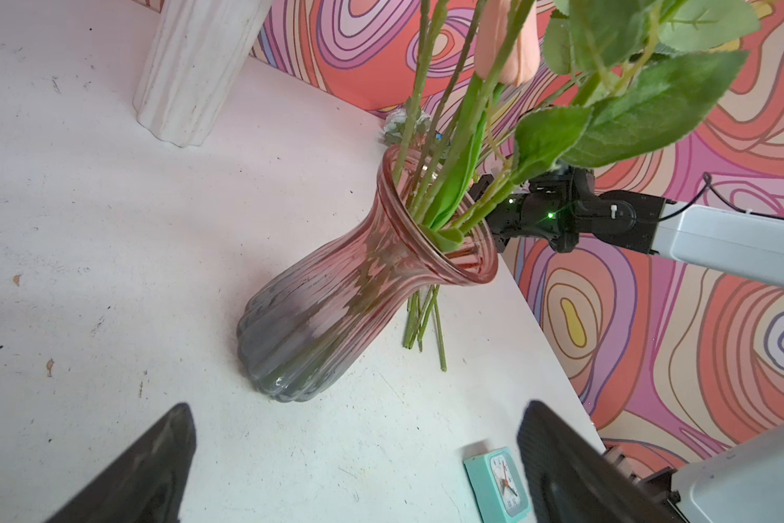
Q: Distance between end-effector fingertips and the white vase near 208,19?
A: 33.2 cm
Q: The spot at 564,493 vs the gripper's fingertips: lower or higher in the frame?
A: lower
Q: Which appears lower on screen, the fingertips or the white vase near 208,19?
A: the fingertips
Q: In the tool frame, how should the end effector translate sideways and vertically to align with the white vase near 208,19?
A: left by 12.6 cm; up by 9.6 cm
